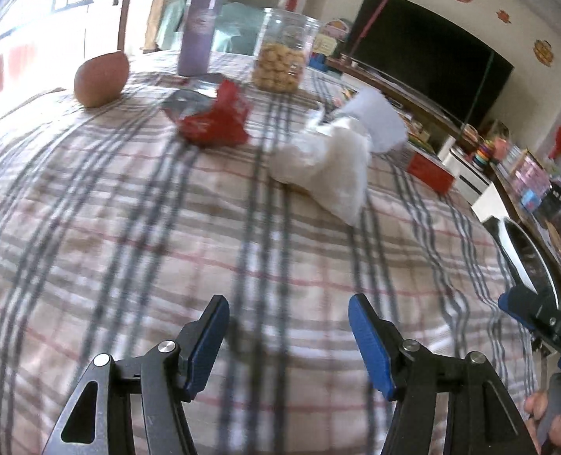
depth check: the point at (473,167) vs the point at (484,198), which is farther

Of the point at (473,167) and the point at (484,198), the one with the larger depth is the point at (473,167).

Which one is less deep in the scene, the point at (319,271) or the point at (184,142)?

Comparing the point at (319,271) and the point at (184,142), the smaller distance from the camera belongs to the point at (319,271).

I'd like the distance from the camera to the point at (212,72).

The point at (212,72) lies at roughly 37.7 centimeters from the camera.

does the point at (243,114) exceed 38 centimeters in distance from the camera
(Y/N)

N.

